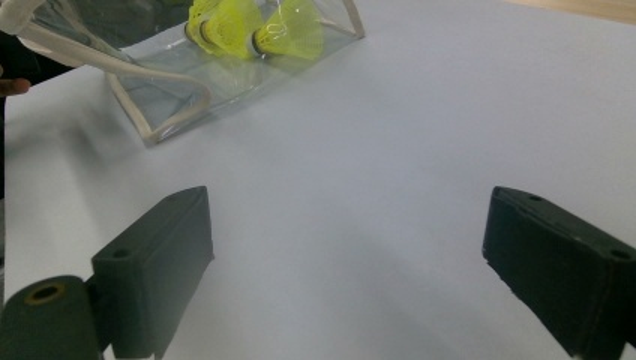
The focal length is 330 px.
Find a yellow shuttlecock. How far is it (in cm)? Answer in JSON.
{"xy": [290, 33], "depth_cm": 30.9}
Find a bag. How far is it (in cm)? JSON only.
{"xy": [186, 56], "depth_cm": 39.5}
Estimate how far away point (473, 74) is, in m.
0.27
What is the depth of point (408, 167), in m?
0.22
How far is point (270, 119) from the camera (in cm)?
28.1
